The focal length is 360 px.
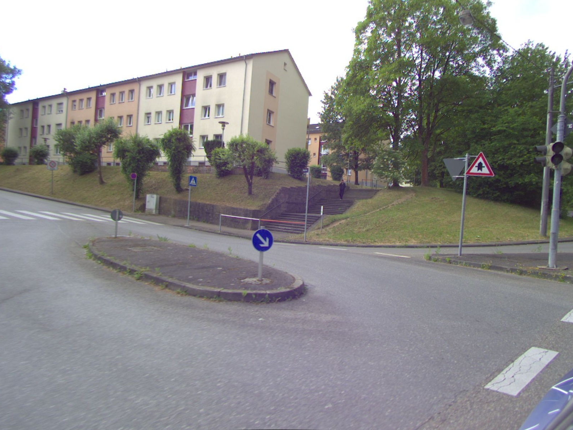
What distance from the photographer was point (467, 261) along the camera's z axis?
11234 mm

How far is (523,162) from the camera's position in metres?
29.5

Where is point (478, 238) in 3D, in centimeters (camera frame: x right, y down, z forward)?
(1053, 122, 1958)

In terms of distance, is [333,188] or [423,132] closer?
[333,188]

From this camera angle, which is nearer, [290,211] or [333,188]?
[290,211]

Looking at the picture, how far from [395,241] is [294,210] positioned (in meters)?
9.41

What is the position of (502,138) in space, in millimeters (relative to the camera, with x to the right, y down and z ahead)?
(17569, -5906, 28990)

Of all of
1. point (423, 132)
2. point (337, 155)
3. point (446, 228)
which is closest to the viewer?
point (446, 228)

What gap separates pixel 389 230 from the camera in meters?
20.5

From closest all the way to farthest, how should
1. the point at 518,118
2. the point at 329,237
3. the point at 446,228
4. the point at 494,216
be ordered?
1. the point at 329,237
2. the point at 446,228
3. the point at 494,216
4. the point at 518,118

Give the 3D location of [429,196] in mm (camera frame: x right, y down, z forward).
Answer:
(11828, -1479, 29399)

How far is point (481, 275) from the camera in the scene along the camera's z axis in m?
8.52

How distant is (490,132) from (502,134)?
8.06 ft

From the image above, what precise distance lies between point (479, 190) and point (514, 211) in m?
5.11

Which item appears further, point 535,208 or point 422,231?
point 535,208

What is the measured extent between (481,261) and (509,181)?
79.8 feet

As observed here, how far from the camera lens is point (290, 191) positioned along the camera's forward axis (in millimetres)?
25487

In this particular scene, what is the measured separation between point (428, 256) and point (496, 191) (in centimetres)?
2372

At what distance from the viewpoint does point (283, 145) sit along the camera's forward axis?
3566 cm

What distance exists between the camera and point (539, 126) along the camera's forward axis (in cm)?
3027

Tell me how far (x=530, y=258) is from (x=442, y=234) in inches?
376

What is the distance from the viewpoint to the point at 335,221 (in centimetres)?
2256

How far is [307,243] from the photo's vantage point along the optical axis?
17.3 metres
